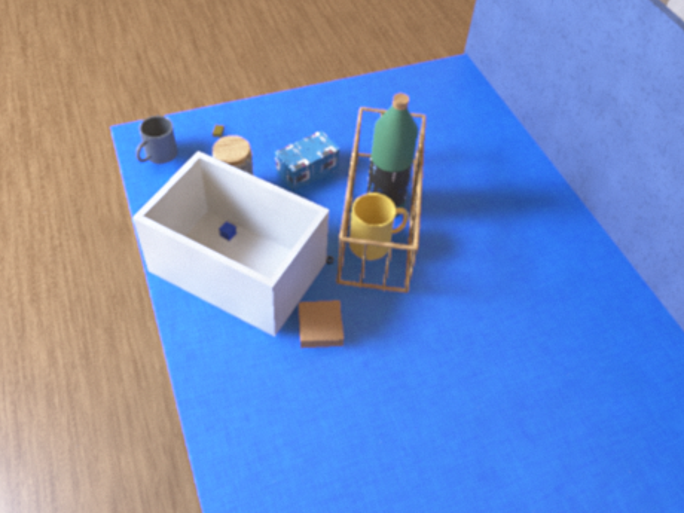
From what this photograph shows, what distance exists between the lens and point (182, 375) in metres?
1.250

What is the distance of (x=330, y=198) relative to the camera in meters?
1.519

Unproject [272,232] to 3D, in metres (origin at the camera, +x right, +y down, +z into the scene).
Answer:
(-0.146, -0.051, 1.409)

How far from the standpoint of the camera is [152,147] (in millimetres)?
1511

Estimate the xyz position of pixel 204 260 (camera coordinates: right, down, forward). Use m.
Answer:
(-0.250, 0.006, 1.225)

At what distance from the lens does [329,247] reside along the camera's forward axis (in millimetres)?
1438

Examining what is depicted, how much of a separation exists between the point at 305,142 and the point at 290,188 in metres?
0.110

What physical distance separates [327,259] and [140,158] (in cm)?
48.5

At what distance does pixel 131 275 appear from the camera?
2096mm

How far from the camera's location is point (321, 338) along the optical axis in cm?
127.8

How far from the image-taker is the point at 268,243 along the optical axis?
1432 millimetres

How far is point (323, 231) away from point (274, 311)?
0.184 m

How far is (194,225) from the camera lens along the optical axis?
1.446 meters

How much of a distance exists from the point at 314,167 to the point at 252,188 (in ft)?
0.735

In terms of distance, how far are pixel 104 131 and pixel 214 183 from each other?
1.274 metres

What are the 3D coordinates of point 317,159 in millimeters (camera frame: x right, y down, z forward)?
(-57, -216, 1496)

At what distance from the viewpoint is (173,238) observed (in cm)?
122.2

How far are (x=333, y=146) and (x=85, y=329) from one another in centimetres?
97.3
